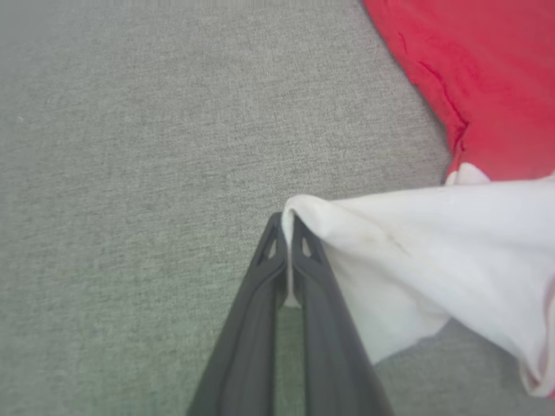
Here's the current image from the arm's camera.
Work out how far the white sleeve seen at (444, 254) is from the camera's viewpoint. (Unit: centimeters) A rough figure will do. 9 cm
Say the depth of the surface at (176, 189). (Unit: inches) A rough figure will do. 5 in
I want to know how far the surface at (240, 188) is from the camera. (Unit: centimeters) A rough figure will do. 13 cm
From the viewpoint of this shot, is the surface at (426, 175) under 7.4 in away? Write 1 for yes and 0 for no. 1
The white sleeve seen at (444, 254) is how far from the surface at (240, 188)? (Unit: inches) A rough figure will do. 3 in
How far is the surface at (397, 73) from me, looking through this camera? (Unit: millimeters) 143 mm
